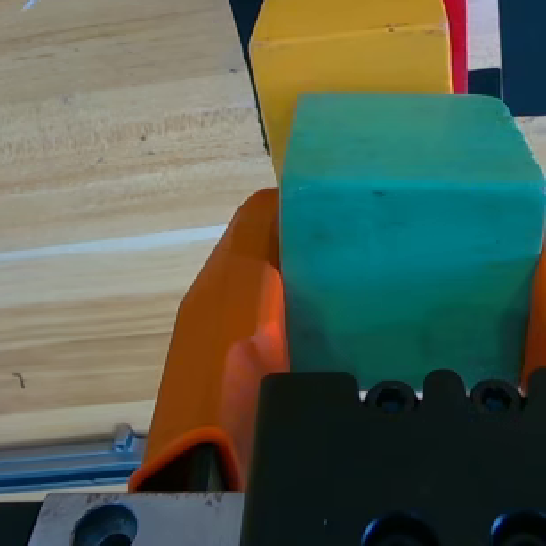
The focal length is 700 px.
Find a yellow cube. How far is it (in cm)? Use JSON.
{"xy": [360, 31], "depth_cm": 13.8}
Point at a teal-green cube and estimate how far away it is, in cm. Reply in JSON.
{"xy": [415, 192], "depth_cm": 10.5}
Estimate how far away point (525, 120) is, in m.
0.237
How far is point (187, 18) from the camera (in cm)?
21.9
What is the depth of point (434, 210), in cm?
10.6
